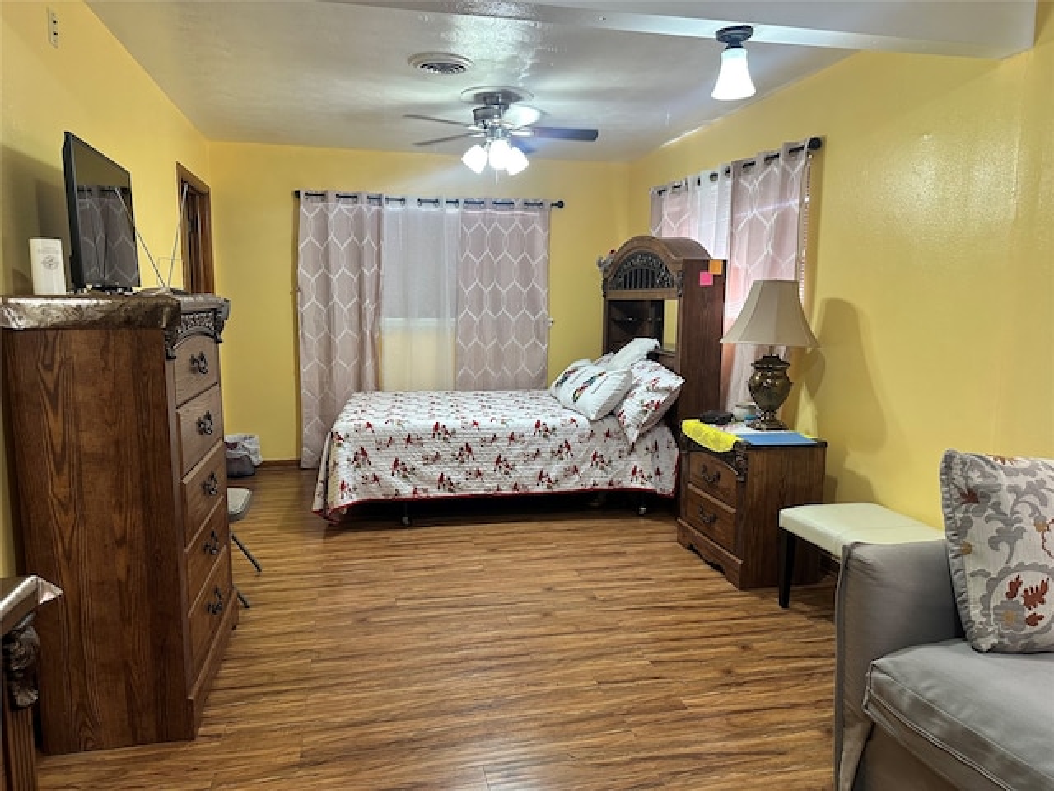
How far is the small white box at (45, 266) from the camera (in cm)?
197.8
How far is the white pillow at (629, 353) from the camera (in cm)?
452.7
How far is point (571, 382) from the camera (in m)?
4.926
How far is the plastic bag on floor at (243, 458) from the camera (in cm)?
503.5
